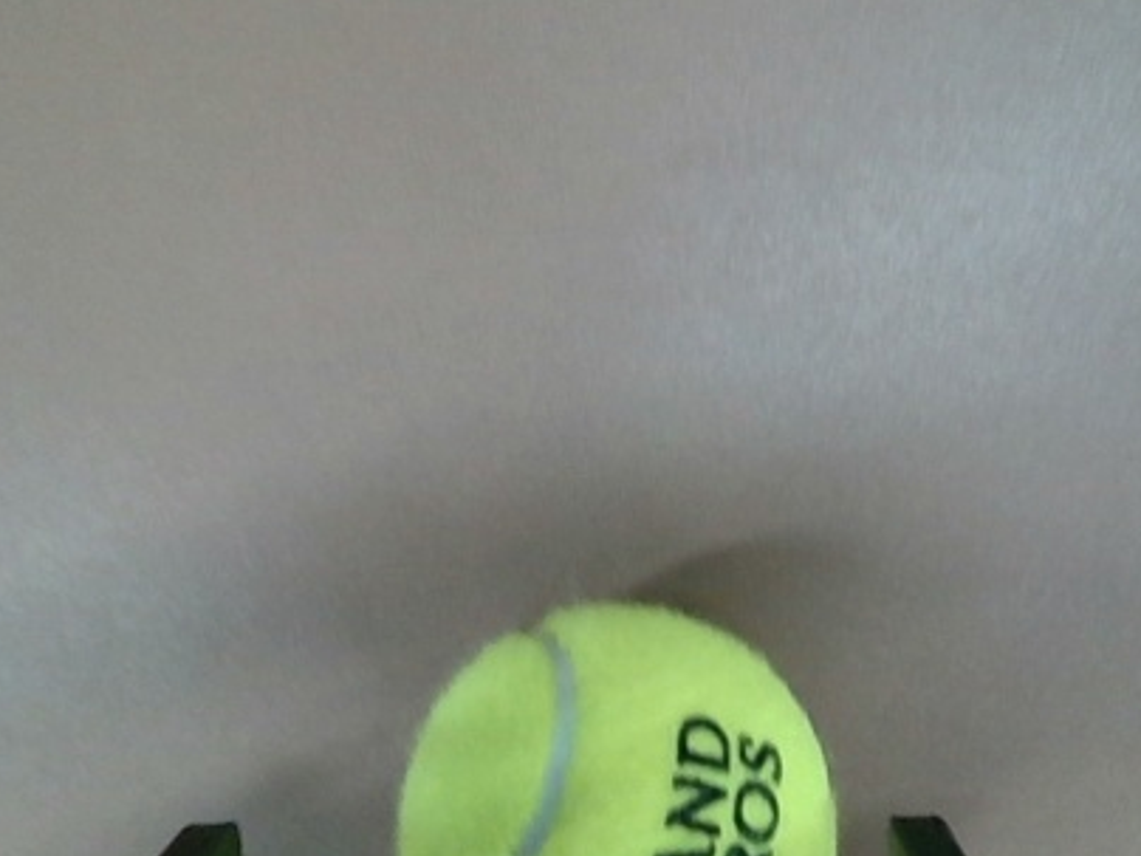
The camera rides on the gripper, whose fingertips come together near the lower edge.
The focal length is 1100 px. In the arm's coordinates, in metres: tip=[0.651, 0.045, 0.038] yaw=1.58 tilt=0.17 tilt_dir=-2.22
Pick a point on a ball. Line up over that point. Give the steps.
Ball: pixel (617, 829)
Where the gripper would land: (567, 840)
Gap right in the picture ≈ 0.009 m
Gap up in the picture ≈ 0.006 m
Picture right, in the arm's axes = (cos(yaw), sin(yaw)) = (cos(1.58), sin(1.58)) = (-0.009, 1.000)
Picture up, in the arm's axes = (-sin(yaw), cos(yaw)) = (-1.000, -0.009)
Move = gap right × picture right + gap up × picture up = 0.009 × (-0.009, 1.000) + 0.006 × (-1.000, -0.009) = (-0.006, 0.009) m
Goal = tip + move = (0.651, 0.045) + (-0.006, 0.009) = (0.645, 0.054) m
Length of the move = √((-0.006)² + 0.009²) = 0.011 m
Lined up before moving (within 0.02 m)? 0.011 < 0.02, so yes
